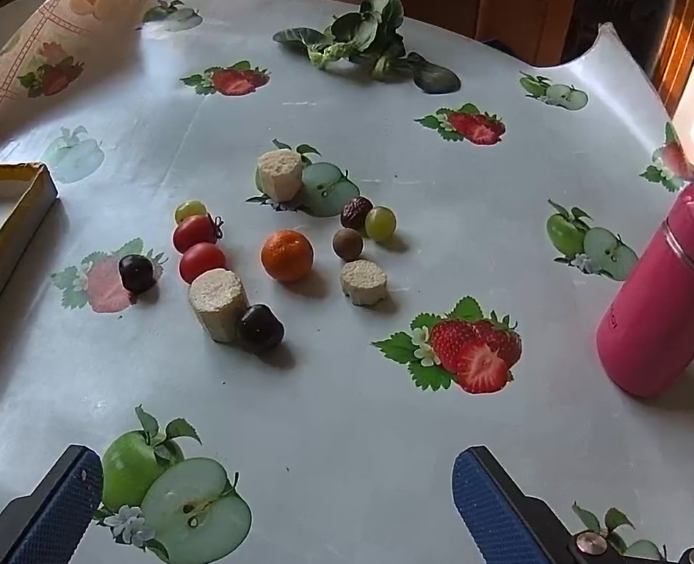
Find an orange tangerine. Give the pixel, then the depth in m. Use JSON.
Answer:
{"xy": [288, 255], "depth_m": 0.293}

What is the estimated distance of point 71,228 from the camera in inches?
13.32

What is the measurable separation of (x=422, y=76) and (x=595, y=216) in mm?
245

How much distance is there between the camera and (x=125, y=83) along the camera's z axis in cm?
44.4

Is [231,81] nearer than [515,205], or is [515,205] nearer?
[515,205]

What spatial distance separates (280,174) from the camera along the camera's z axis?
336mm

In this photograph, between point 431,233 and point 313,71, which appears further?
point 313,71

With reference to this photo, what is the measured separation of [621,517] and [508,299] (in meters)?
0.165

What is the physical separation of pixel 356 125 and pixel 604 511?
0.378 m

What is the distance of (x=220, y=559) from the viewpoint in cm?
18.0

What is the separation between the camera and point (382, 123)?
0.429m

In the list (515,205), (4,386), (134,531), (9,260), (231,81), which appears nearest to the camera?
(134,531)

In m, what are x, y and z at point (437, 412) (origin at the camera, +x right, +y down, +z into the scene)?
(0.052, 0.072, 0.243)

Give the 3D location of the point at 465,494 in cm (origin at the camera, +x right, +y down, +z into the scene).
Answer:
(3.2, 5.3, 10.5)

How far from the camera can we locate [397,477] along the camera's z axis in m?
0.217

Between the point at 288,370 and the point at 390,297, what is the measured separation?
0.086 metres

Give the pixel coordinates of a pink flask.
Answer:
(679, 291)

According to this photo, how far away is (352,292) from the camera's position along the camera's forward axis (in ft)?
0.958

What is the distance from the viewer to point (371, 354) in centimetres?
27.0
